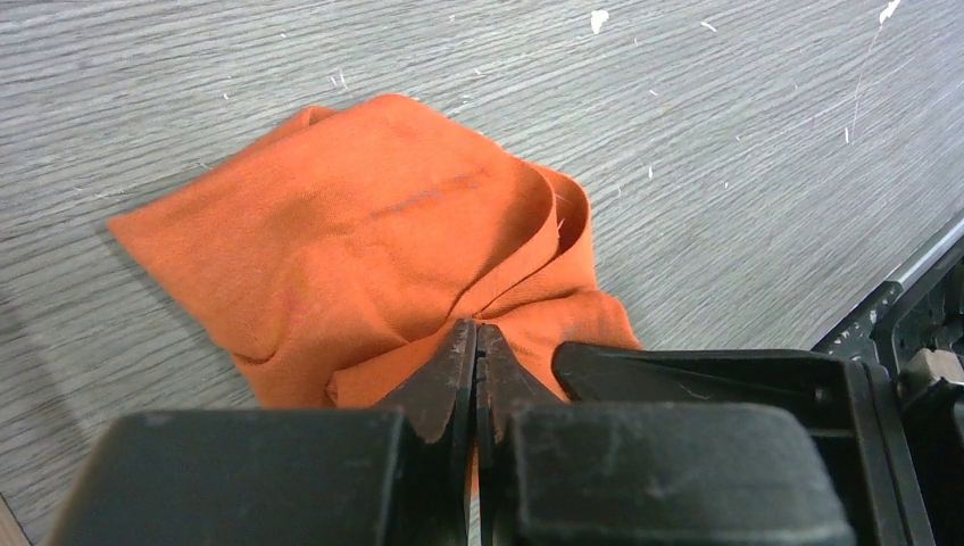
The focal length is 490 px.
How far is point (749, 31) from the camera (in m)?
0.232
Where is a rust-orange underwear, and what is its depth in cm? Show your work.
Location: (341, 239)
Endpoints: (137, 261), (592, 240)
Size in pixels = √((592 − 137)² + (261 − 240)²) = 455 px
True size ≈ 13.5 cm
Distance = focal length × true size ÷ size in pixels = 490 × 13.5 ÷ 455 = 14.5 cm
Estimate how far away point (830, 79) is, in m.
0.267
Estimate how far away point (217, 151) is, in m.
0.128
